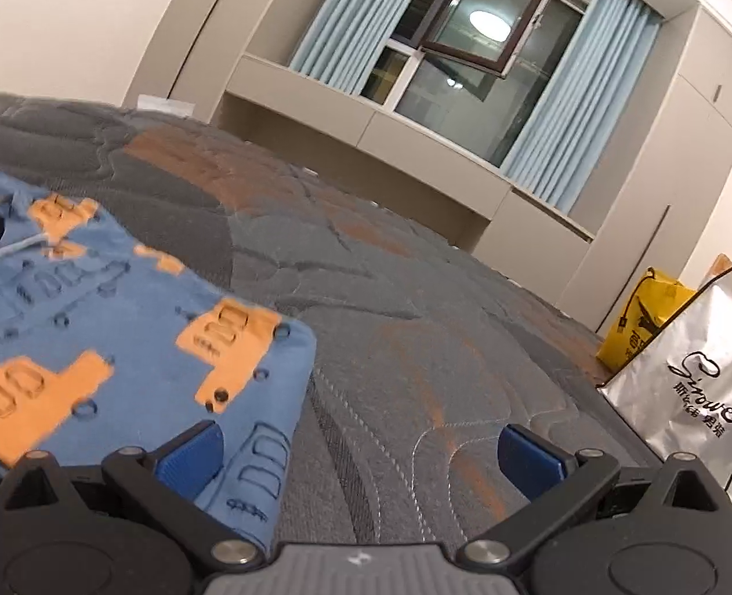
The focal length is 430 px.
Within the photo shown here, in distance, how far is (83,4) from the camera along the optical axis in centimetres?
118.2

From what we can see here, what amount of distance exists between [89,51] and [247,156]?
1.260 m

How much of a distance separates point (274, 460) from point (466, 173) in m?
1.824

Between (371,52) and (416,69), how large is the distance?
358 mm

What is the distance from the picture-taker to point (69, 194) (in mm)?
321

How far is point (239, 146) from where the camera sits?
3.735ft

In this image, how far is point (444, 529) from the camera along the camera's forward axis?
0.191 m

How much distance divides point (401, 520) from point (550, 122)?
7.888 ft

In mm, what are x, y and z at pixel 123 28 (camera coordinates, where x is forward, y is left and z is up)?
(1495, 1136, 1298)

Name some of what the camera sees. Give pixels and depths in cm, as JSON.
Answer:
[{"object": "white shopping bag", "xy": [715, 380], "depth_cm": 43.7}, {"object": "pants", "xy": [293, 339], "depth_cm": 23.5}]

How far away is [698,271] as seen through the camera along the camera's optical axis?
5.345 feet

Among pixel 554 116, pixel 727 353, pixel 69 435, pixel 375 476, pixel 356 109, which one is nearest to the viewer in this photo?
pixel 69 435

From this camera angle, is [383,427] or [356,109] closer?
[383,427]

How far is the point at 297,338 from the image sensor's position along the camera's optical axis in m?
0.237

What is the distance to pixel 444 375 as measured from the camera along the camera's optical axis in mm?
376

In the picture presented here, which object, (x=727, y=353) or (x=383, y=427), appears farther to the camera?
(x=727, y=353)

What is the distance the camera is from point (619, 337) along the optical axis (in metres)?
0.847

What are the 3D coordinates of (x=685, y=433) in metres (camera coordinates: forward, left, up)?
(0.455, -0.449, -0.183)
